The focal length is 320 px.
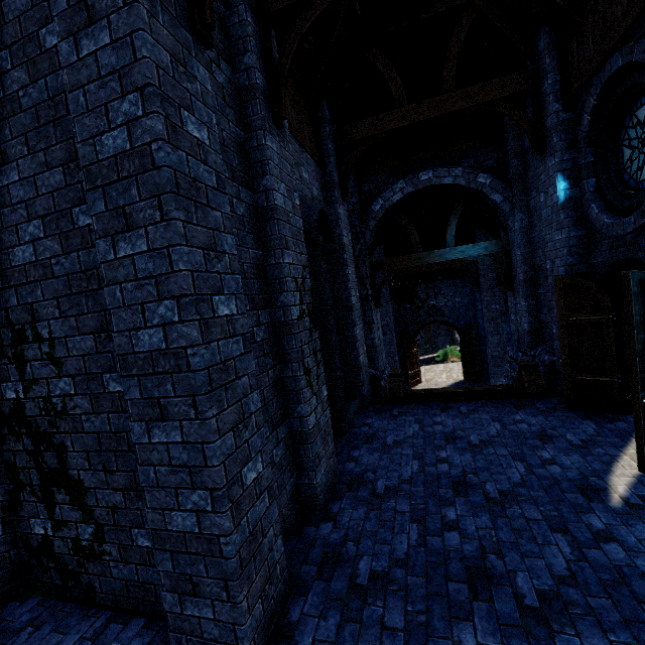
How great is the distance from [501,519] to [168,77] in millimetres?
5479

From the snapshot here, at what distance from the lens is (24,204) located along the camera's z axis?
10.3 feet

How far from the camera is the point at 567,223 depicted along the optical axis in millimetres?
6406

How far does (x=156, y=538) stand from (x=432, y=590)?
2.56 meters

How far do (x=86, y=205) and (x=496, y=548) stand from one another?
5283mm

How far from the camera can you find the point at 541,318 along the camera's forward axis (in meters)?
9.00

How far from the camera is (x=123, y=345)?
258cm

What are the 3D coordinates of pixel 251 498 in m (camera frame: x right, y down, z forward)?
(-0.62, 1.54, 2.82)

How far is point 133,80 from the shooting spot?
7.52 ft

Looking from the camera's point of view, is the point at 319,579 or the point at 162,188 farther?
the point at 319,579

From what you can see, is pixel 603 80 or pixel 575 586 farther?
pixel 603 80

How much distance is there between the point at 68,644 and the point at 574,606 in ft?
15.0

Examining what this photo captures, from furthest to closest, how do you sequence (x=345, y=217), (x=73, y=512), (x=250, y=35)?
(x=345, y=217) → (x=250, y=35) → (x=73, y=512)

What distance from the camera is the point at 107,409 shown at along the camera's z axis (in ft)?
10.2

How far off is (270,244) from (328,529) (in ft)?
12.1

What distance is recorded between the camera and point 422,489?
4.58m

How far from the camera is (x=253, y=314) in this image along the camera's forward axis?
381cm

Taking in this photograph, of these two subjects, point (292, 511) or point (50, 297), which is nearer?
point (50, 297)

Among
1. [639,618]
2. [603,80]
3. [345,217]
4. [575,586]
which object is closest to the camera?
[639,618]

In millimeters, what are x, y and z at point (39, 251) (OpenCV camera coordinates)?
(-2750, -691, 3137)

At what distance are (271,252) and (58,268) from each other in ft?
7.19

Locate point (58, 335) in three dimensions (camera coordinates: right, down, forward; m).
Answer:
(-2.60, 0.12, 3.18)

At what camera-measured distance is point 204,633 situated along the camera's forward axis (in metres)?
2.66
